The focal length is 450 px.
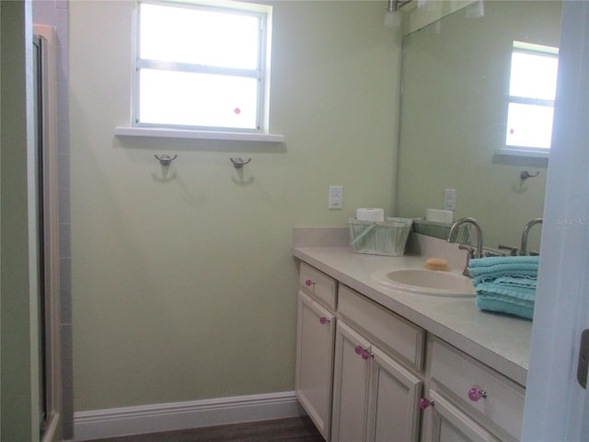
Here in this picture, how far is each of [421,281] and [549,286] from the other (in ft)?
4.03

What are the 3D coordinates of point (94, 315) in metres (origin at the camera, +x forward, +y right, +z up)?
(2.05, -0.91, -0.43)

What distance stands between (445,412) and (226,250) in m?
1.32

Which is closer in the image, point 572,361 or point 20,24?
point 572,361

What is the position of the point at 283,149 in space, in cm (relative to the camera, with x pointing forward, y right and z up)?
(221, -5, 35)

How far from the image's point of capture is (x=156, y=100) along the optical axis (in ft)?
6.97

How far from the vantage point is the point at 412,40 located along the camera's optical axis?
228 cm

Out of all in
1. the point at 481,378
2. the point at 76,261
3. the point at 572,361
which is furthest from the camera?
the point at 76,261

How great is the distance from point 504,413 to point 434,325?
10.3 inches

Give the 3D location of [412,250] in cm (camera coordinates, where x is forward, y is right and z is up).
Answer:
(228, 60, -15)

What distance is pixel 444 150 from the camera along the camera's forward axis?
209cm

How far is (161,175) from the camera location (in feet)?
6.79

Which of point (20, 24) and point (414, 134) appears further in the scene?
point (414, 134)

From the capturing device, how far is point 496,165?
5.76ft

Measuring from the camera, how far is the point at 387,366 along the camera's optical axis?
1408 mm

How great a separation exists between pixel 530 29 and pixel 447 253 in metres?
0.92

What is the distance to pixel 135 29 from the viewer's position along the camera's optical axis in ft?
6.73

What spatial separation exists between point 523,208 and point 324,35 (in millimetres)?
1257

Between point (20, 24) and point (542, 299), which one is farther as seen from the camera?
point (20, 24)

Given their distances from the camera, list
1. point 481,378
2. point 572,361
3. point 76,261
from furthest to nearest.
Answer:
point 76,261 → point 481,378 → point 572,361

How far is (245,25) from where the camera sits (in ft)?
7.28

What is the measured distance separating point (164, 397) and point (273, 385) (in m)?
0.54

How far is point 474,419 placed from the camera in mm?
1033
